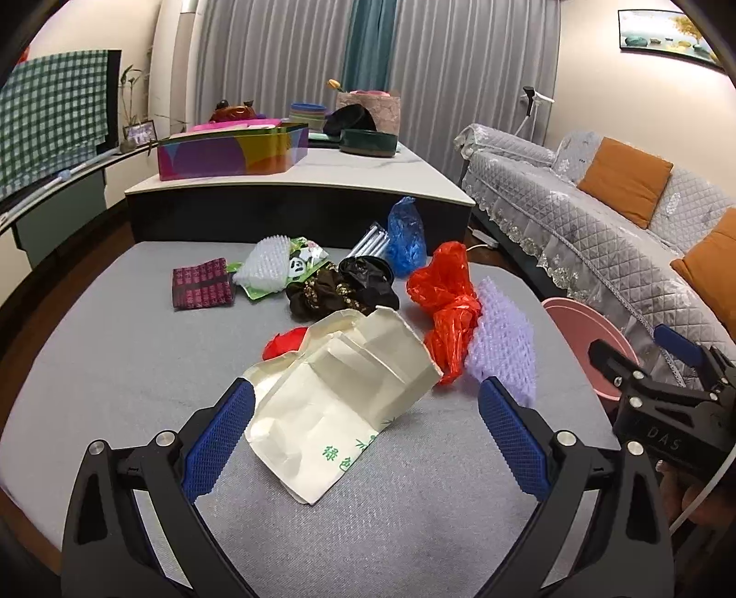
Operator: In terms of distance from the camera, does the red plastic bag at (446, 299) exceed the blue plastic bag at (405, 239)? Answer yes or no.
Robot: No
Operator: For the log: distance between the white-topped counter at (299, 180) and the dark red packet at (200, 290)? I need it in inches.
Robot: 8.0
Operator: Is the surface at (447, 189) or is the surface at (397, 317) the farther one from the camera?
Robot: surface at (447, 189)
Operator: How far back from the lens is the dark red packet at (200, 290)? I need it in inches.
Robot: 11.3
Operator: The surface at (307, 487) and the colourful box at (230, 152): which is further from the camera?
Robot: colourful box at (230, 152)
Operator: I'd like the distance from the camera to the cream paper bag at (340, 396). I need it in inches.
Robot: 8.0
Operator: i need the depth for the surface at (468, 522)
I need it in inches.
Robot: 5.7
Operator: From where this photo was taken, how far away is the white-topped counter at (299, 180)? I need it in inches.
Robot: 14.5
